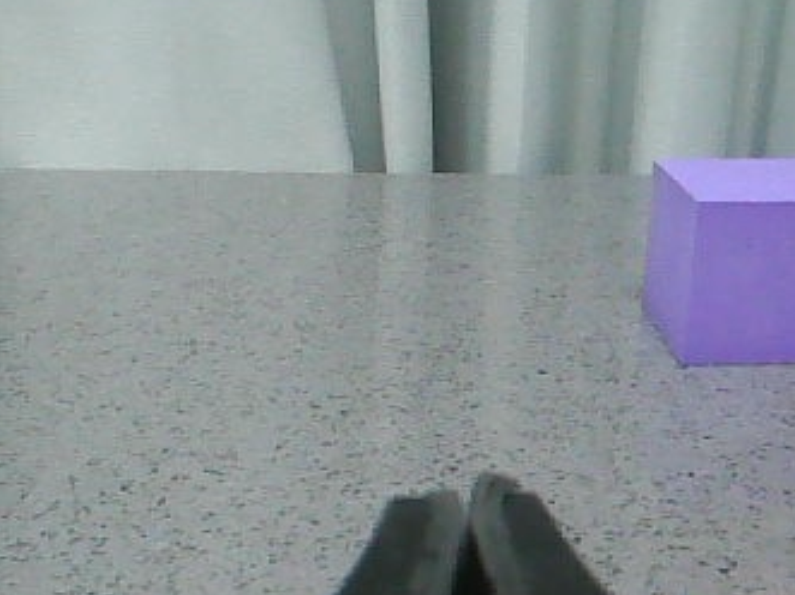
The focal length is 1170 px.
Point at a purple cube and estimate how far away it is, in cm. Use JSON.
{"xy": [760, 243], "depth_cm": 39.4}
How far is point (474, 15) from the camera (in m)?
0.651
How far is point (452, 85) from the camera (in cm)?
66.7
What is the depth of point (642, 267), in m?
0.508
